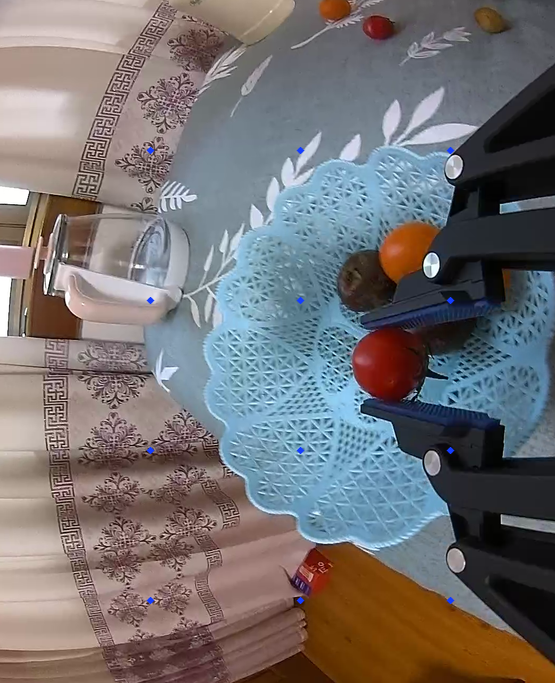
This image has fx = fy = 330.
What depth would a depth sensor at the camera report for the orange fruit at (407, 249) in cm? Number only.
15.0
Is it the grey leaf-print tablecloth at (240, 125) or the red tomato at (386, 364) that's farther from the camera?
grey leaf-print tablecloth
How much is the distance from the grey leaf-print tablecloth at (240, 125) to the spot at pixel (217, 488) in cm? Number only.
78.8
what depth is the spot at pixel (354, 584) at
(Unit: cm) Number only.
93.6
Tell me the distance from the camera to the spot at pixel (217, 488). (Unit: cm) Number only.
77.0
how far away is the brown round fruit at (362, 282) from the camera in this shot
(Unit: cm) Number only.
18.2
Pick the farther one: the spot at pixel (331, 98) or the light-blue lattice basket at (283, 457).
spot at pixel (331, 98)
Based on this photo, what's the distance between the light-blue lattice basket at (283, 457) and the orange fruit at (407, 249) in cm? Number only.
14.3
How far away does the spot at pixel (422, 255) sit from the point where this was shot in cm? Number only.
14.5
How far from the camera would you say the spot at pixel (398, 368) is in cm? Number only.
10.3
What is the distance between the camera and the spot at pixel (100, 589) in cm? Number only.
56.4
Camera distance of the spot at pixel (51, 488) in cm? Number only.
46.8
